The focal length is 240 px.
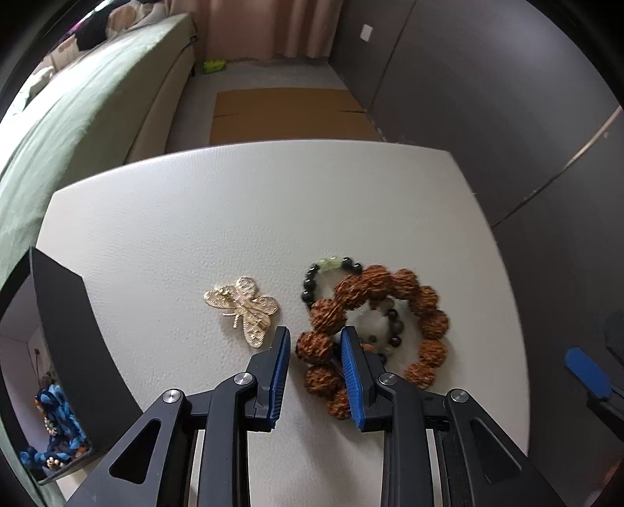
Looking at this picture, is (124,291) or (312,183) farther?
(312,183)

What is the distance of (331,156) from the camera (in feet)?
0.58

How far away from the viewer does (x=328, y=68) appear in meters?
1.06

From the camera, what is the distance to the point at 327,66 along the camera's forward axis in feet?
3.53

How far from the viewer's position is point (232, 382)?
74 millimetres

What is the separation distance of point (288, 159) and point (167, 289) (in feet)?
0.42

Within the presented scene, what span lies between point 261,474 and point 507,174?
2.112 feet

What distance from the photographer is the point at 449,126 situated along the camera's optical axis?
50.8 cm

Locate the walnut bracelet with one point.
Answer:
(374,331)

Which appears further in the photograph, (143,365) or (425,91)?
(425,91)

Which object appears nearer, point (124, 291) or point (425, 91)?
point (124, 291)

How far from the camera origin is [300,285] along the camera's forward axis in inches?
5.50

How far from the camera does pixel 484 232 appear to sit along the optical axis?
0.583 ft

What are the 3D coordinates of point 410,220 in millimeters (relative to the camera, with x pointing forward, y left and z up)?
(168, -73, 38)

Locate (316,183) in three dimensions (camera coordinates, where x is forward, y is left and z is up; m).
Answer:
(0.166, -0.002, 0.063)

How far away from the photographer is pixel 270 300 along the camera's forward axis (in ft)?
0.44

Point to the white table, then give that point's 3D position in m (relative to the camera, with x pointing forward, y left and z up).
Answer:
(233,202), at (0.151, 0.054, 0.046)

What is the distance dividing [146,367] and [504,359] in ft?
0.83

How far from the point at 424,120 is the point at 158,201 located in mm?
773
